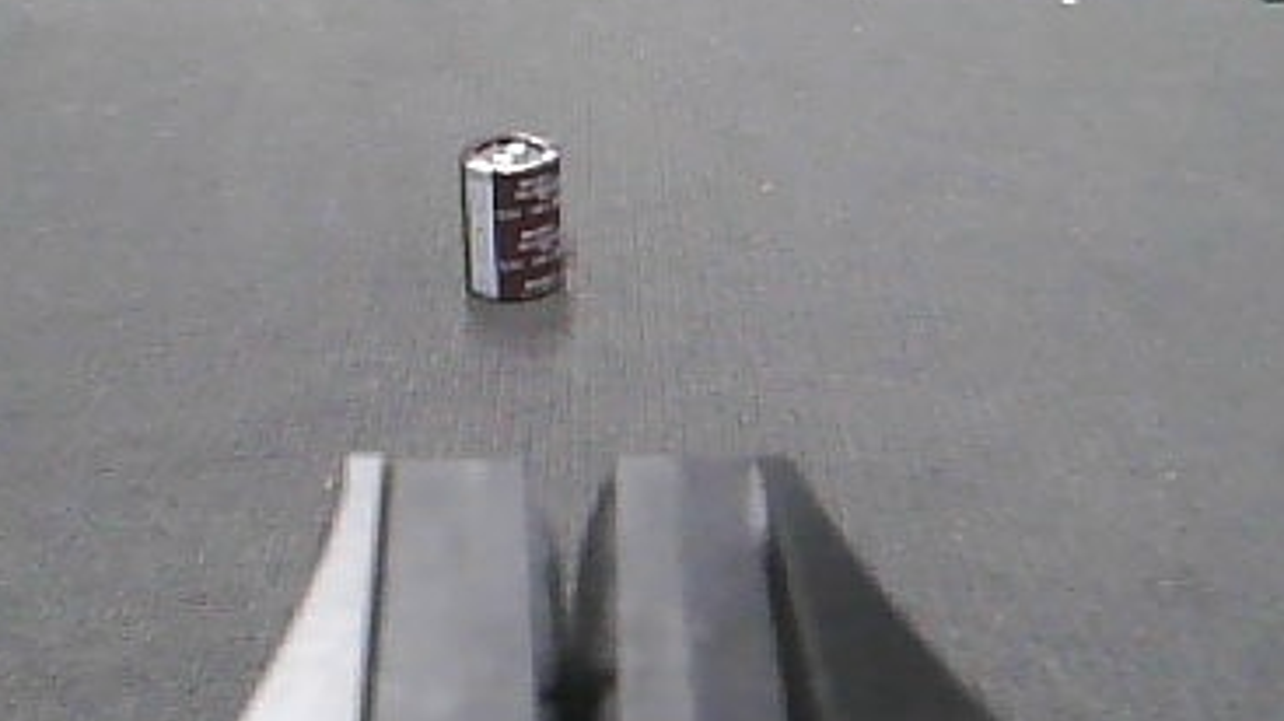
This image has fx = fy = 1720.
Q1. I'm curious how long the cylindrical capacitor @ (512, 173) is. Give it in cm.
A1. about 4.8 cm

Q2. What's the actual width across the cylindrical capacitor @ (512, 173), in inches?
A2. about 1.0 in

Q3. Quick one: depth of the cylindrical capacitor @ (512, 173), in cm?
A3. about 48.2 cm

